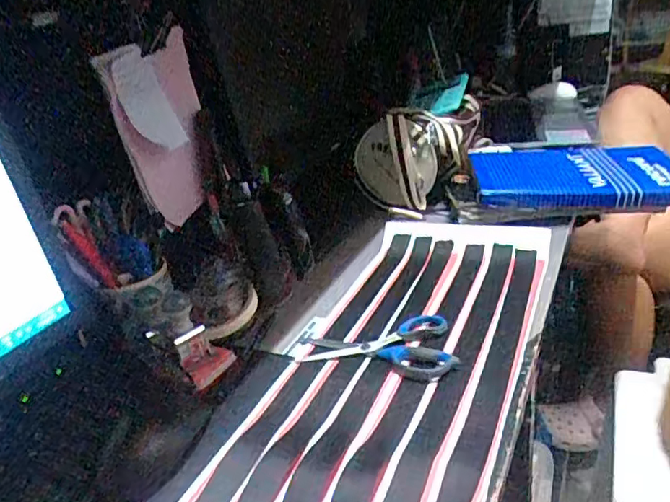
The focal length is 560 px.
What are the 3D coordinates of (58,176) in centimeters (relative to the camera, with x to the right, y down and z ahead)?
(-27.5, -7.4, 56.1)

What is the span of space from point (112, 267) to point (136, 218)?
0.056 m

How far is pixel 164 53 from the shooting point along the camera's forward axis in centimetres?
57.8

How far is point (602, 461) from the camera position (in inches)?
44.05

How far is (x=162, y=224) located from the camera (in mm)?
587

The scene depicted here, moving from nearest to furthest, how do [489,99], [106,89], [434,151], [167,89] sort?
[106,89], [167,89], [434,151], [489,99]

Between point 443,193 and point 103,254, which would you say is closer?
point 103,254

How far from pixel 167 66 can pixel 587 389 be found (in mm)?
1034

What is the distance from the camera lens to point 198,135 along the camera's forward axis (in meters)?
0.635

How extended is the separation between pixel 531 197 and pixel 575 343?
0.537m

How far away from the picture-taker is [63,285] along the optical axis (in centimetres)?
53.7

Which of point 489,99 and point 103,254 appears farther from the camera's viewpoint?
point 489,99

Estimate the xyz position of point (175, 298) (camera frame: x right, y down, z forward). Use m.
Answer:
(-0.154, 0.045, 0.541)

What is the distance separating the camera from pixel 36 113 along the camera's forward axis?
0.544m

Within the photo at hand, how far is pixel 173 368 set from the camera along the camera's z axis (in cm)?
54.7

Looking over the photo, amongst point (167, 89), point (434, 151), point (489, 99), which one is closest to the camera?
point (167, 89)

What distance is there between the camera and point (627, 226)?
969mm

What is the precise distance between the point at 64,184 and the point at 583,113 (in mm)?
1095

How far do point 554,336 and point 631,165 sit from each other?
0.453 metres

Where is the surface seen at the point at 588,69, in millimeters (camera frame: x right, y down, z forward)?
(719, -514, 1594)

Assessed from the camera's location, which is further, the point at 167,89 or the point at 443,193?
the point at 443,193

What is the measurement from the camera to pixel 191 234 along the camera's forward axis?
60.2 centimetres

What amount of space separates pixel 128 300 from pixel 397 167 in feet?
1.473
